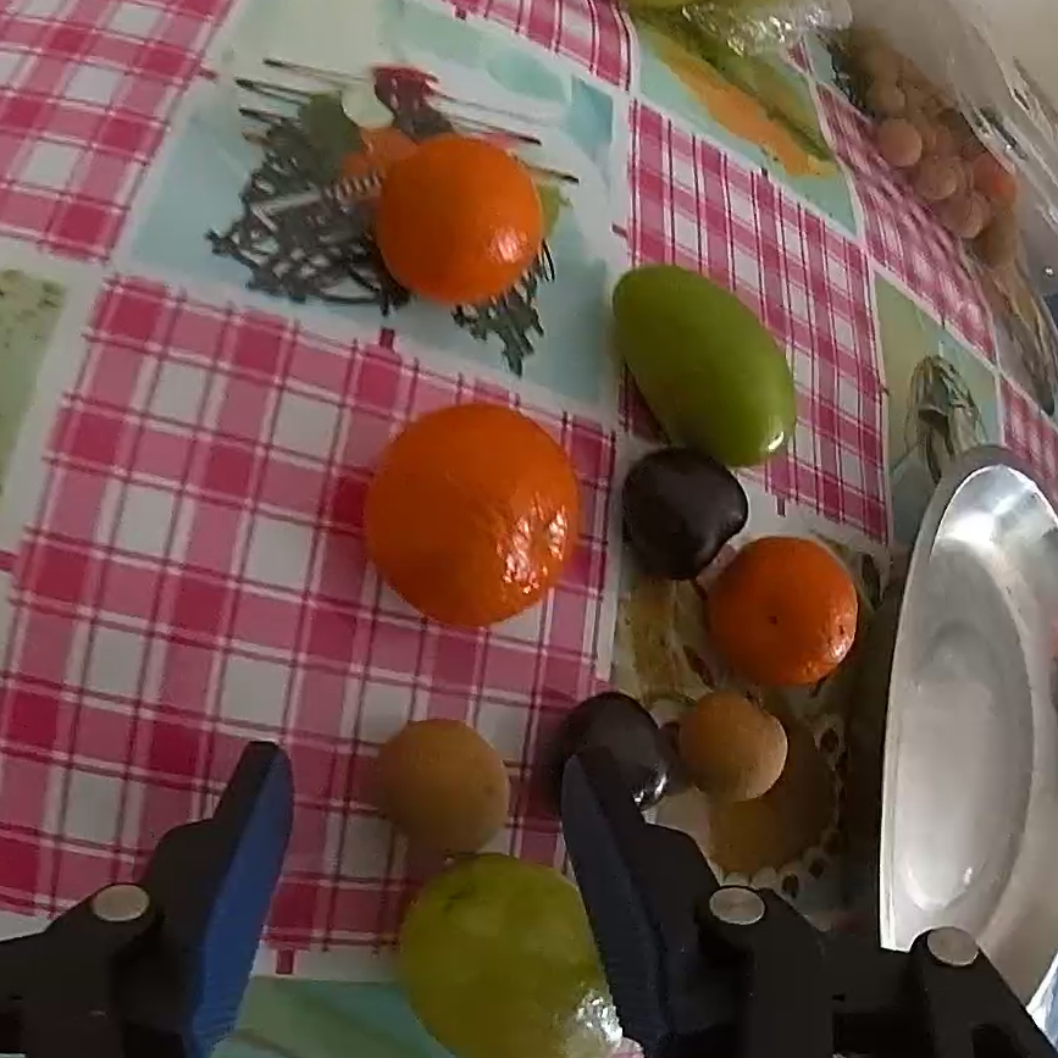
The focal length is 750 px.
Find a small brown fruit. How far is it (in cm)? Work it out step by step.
Position in the image: (443, 784)
Edges: (385, 821), (503, 761)
Apparent span = √((503 - 385)² + (821 - 761)²) = 132 px
Physical span ≈ 2.4 cm
Distance from the camera = focal length · physical span / apparent span = 750 · 2.4 / 132 = 13.6 cm
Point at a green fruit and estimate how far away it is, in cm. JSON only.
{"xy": [507, 968], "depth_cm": 11.3}
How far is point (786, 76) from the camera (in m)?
0.270
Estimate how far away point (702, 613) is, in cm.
18.4
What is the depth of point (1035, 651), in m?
0.263
